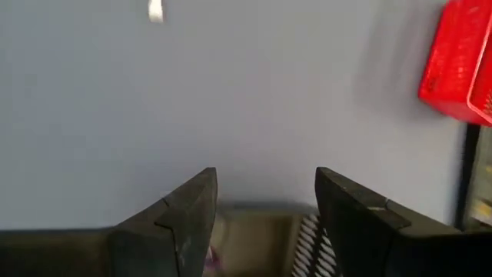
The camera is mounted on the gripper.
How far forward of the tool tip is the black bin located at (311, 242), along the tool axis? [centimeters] 8.3 centimeters ahead.
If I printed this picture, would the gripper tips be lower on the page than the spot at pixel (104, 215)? No.
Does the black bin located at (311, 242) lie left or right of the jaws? Should be right.
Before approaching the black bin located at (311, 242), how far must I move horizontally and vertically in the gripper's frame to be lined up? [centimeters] It's 4.9 centimeters to the right and 11.3 centimeters down in the gripper's frame.
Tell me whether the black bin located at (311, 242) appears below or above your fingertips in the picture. In the picture, the black bin located at (311, 242) is below the fingertips.
